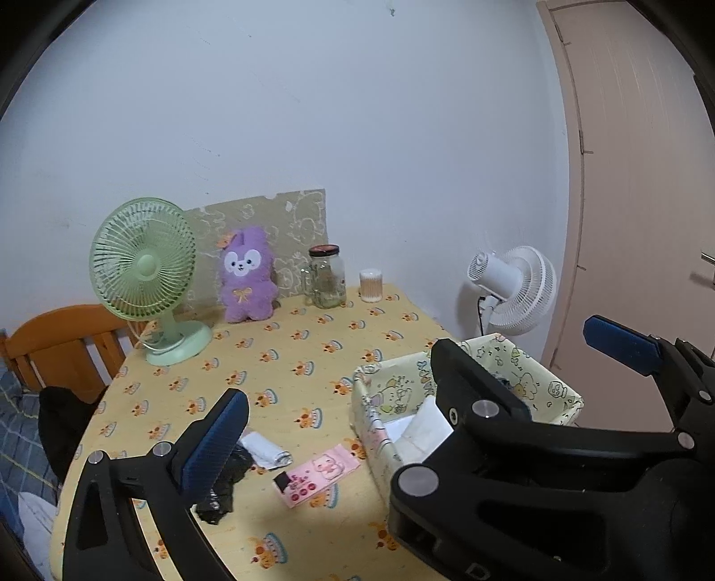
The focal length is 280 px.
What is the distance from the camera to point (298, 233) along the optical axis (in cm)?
69.5

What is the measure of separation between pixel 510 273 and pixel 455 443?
80.7 centimetres

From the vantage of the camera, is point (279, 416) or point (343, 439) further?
point (279, 416)

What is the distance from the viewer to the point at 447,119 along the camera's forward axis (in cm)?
67.1

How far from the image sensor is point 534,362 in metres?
0.264

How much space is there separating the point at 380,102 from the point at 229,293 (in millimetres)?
652

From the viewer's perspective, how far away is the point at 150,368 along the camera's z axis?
0.441 m

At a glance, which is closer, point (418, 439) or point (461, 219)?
point (418, 439)

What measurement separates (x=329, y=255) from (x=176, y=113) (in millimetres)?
581

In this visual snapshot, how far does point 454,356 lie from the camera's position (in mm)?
93

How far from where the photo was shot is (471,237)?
86.4 centimetres

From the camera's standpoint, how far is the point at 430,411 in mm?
269

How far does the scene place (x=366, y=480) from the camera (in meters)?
0.259

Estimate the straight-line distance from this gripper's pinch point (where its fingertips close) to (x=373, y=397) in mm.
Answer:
177

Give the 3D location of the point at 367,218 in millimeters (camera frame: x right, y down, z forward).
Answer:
(18, -261, 735)

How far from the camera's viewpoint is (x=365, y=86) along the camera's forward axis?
570mm

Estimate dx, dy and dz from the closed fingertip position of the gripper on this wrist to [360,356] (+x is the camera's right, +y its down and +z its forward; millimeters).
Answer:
(0, 42, 346)

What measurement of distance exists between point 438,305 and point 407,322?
387 millimetres

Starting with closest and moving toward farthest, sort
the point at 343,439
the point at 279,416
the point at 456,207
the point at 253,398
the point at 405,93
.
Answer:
the point at 343,439
the point at 279,416
the point at 253,398
the point at 405,93
the point at 456,207

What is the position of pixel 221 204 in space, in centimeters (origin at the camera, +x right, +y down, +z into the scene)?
(-35.3, -27.4, 59.9)

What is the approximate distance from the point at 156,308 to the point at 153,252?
4.25 inches

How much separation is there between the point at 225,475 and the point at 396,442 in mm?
190

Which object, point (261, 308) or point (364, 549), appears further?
point (261, 308)

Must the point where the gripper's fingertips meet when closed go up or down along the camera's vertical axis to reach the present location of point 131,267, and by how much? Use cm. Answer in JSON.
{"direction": "up", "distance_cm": 11.1}

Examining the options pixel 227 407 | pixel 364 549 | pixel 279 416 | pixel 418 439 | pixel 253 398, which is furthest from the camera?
pixel 253 398

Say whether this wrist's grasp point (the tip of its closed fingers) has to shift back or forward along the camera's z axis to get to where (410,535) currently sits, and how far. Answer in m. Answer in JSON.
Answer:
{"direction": "back", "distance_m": 0.081}

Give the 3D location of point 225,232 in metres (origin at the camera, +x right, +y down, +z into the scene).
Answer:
(-0.348, -0.208, 0.630)
